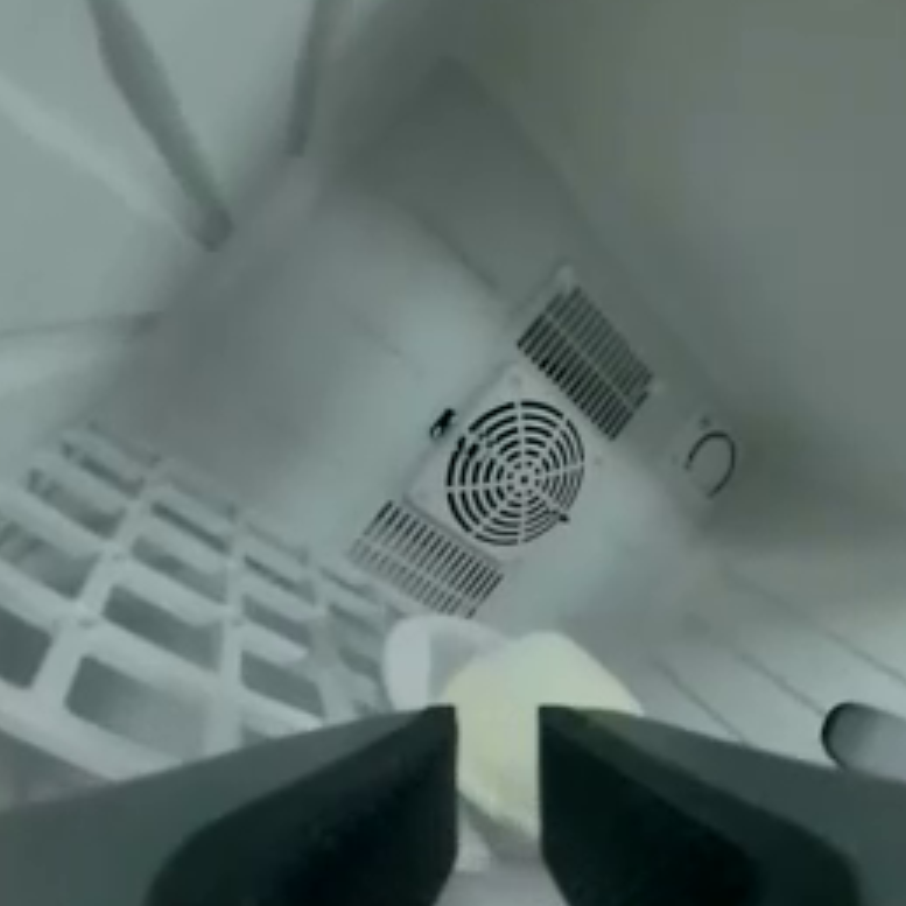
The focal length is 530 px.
Q: narrower than 20 centimetres, the round fan grille?
A: Yes.
